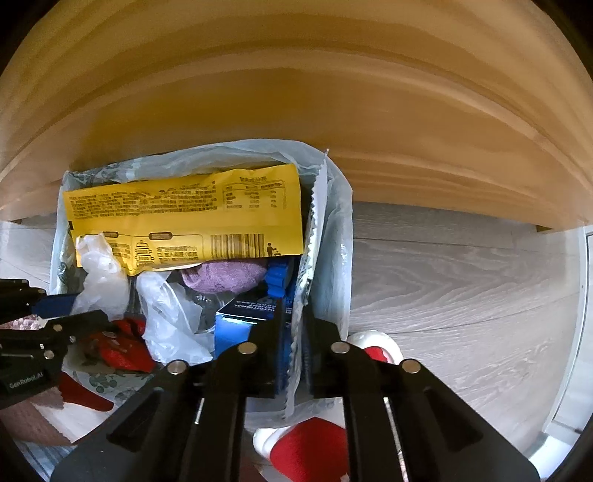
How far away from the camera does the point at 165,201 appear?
0.161 m

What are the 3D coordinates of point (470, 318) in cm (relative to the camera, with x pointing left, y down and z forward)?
(-33.7, 13.9, 32.2)

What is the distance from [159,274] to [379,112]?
20.2 centimetres

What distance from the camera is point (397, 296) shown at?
0.332 meters

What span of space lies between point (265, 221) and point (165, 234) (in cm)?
7.9

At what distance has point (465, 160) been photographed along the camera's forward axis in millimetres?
154

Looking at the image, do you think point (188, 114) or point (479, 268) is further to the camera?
point (479, 268)

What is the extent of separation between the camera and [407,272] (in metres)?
0.338

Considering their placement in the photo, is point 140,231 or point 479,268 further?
point 479,268

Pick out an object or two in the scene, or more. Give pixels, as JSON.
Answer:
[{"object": "silver pouch", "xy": [315, 230]}, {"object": "purple cloth", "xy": [226, 278]}, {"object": "wooden furniture panel", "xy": [296, 111]}]

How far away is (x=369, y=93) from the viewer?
105mm

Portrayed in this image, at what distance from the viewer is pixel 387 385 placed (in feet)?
0.209

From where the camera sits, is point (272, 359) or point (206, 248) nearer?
point (272, 359)

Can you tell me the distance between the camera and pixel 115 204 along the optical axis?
6.17 inches

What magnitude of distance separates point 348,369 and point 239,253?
4.47 inches

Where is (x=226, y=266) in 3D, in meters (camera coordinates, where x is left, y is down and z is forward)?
(0.049, 0.015, 0.164)

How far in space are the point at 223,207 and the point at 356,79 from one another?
12.4cm

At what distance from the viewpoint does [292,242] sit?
0.157 meters
